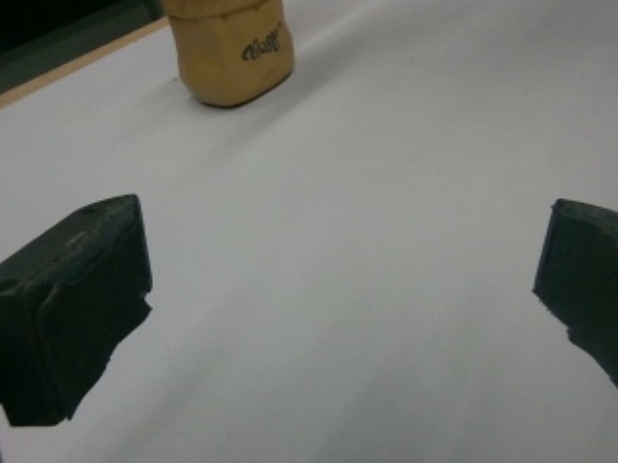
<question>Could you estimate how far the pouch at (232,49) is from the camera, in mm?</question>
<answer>265mm.</answer>
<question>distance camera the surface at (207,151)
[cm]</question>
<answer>26.0cm.</answer>
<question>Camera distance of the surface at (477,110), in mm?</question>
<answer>247mm.</answer>
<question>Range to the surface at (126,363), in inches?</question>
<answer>6.3in.</answer>
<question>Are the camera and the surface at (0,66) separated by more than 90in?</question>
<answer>No.</answer>
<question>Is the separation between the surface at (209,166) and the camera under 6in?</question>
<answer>No.</answer>
